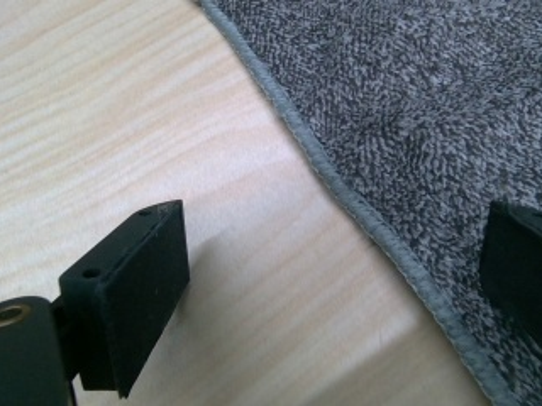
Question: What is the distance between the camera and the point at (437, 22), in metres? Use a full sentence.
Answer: From the lens, the point at (437, 22) is about 0.128 metres away.

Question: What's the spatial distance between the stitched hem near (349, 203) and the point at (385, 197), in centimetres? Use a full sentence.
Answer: The point at (385, 197) lies at a distance from the stitched hem near (349, 203) of about 1.1 centimetres.

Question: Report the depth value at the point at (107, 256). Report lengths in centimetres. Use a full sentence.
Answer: Seen from the camera, the point at (107, 256) lies at a depth of 6.9 centimetres.

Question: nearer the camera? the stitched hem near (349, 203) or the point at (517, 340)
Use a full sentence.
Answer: Measured from the camera, the closer of the stitched hem near (349, 203) and the point at (517, 340) is the point at (517, 340).

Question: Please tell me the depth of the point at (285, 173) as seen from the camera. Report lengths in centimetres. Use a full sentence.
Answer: Relative to the camera, the point at (285, 173) sits at a depth of 11.5 centimetres.

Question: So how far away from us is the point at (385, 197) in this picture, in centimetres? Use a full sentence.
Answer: The point at (385, 197) sits 10.7 centimetres from the camera.

